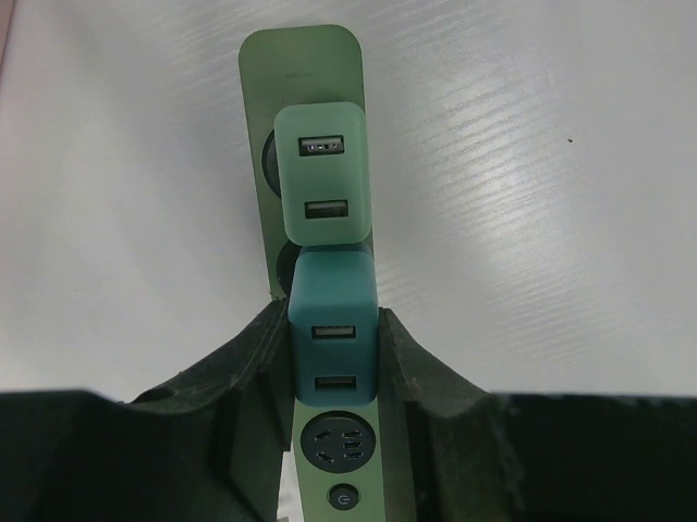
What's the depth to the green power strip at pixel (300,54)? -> About 151 millimetres.
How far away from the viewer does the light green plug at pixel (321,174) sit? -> About 118 millimetres.
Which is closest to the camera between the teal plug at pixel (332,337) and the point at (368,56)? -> The teal plug at pixel (332,337).
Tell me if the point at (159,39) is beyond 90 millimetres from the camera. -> Yes.
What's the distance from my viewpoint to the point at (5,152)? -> About 190 millimetres.
